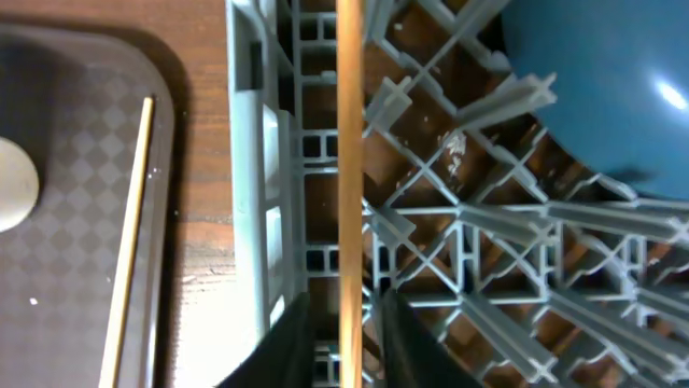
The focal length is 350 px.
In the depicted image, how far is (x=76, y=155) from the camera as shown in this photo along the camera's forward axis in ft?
0.70

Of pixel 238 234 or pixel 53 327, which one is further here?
pixel 53 327

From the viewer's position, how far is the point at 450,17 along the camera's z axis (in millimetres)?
199

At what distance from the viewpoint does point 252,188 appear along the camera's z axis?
12.2 cm

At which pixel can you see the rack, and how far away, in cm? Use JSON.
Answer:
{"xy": [473, 259], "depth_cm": 20.7}

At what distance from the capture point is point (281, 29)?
0.634ft

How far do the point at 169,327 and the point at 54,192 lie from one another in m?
0.11

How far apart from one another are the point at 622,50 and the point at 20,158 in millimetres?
305

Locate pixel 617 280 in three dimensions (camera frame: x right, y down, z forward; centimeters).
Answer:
(16.8, 5.4, 21.0)

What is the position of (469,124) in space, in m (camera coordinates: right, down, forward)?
(0.069, -0.036, 0.186)

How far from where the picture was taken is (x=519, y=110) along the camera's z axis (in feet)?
0.48

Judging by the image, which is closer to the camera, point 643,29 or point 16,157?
point 643,29

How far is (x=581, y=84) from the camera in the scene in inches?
5.64

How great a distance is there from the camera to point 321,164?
8.09 inches

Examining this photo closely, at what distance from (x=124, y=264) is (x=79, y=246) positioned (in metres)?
0.03

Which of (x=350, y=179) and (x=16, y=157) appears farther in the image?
(x=16, y=157)

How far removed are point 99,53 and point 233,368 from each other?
8.37 inches

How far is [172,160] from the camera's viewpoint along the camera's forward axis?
0.22 meters

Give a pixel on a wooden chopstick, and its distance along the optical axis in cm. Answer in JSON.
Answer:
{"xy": [350, 140], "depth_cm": 8.5}
